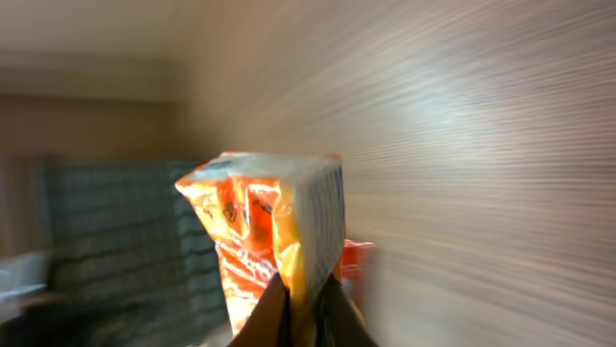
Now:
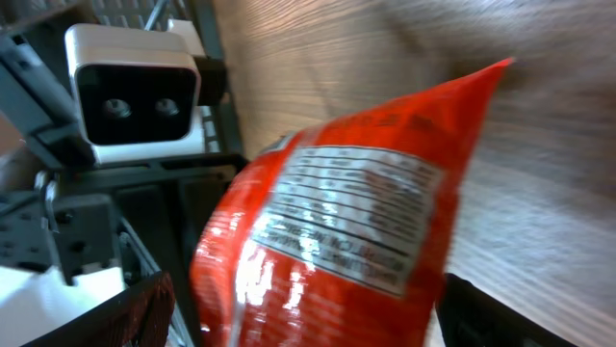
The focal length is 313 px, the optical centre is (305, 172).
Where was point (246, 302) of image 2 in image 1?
moved
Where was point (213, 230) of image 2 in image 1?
moved
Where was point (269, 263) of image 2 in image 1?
moved
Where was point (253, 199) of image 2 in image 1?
moved
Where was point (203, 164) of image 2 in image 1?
moved
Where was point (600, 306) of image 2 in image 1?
out of view
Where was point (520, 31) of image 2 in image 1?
[468, 321]
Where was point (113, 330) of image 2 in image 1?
on the gripper
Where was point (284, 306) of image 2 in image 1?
moved
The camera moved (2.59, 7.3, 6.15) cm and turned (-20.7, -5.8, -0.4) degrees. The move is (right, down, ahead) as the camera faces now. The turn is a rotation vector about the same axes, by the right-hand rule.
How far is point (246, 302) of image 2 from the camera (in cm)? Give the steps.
Match in image 1: it moved, so can't triangulate
Estimated depth ≈ 8.6 cm
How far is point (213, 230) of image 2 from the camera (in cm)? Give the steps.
Match in image 1: it moved, so can't triangulate
Estimated depth ≈ 10.7 cm
